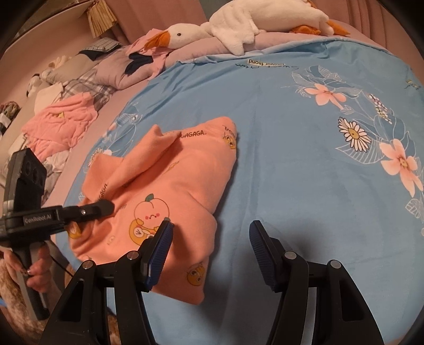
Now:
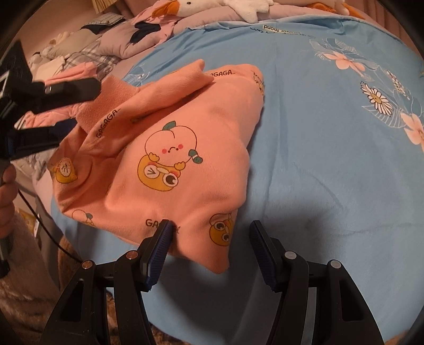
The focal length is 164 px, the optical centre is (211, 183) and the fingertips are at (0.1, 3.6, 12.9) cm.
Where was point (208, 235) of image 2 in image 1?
[186, 279]
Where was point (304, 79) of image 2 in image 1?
[281, 124]
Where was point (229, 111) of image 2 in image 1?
[194, 182]
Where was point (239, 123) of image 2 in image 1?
[204, 190]
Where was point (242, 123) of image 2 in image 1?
[208, 189]
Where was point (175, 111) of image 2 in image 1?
[153, 182]
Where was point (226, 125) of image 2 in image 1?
[191, 196]
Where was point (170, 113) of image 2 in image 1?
[149, 183]
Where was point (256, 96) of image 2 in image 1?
[225, 155]
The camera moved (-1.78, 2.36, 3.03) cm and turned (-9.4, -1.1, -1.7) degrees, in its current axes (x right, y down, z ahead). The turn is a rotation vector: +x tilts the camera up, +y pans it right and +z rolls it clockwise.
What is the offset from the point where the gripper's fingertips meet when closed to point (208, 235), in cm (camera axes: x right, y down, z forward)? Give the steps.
Match in image 1: (186, 279)
Lens distortion: too large to triangulate
Depth ≈ 9.5 cm
Right of the camera ≈ -0.2 cm
Down from the camera ≈ 3.2 cm
From the fingertips = (right, down, depth) − fingertips = (-0.2, 3.2, 9.5) − (0.1, 3.6, 12.9) = (-0.3, -0.4, -3.4) cm
Between the fingers? maybe
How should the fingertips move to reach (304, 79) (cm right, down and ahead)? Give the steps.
Match in image 1: (281, 124)
Lens distortion: too large to triangulate
Depth ≈ 16.1 cm
Right of the camera ≈ 12.4 cm
Down from the camera ≈ -13.8 cm
From the fingertips = (right, down, depth) − fingertips = (12.4, -13.8, 16.1) − (0.1, 3.6, 12.9) = (12.3, -17.4, 3.2) cm
Between the fingers? no
